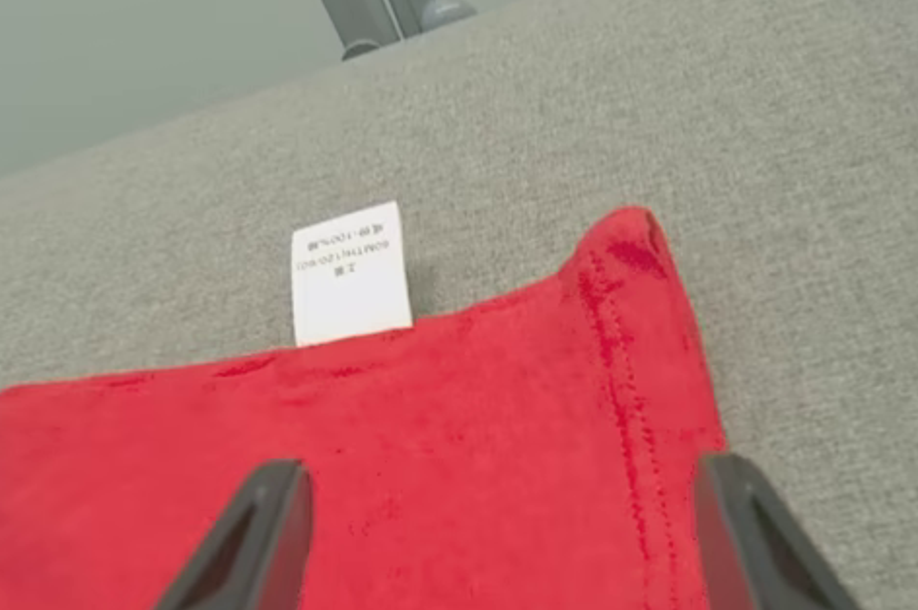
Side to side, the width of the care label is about 2.5 cm.
